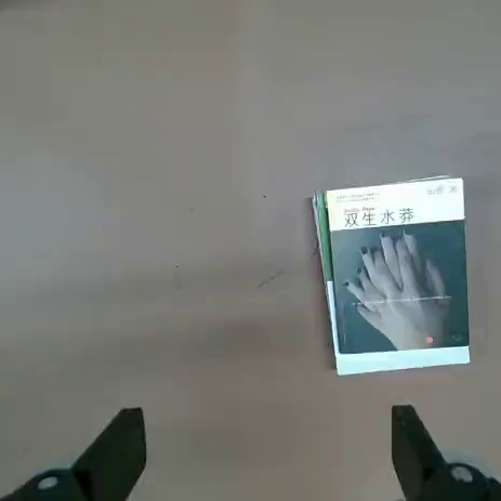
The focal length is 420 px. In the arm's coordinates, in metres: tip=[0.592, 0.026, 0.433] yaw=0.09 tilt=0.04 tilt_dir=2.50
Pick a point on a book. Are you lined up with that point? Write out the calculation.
Book: pixel (408, 288)
Where the gripper would land: (300, 274)
Error right in the image: about 0.138 m
Error up in the image: about -0.011 m
Image right, in the arm's axes = (cos(yaw), sin(yaw)) = (cos(0.09), sin(0.09)) = (0.996, 0.090)
Image up, in the arm's axes = (-sin(yaw), cos(yaw)) = (-0.090, 0.996)
Move = error right * image right + error up * image up = 0.138 * (0.996, 0.090) + (-0.011) * (-0.090, 0.996) = (0.138, 0.001) m
Goal = tip + move = (0.592, 0.026) + (0.138, 0.001) = (0.730, 0.027) m
Distance to move = sqrt(0.138^2 + 0.001^2) = 0.138 m
Lined up (within 0.02 m)? 0.138 >= 0.02, so no
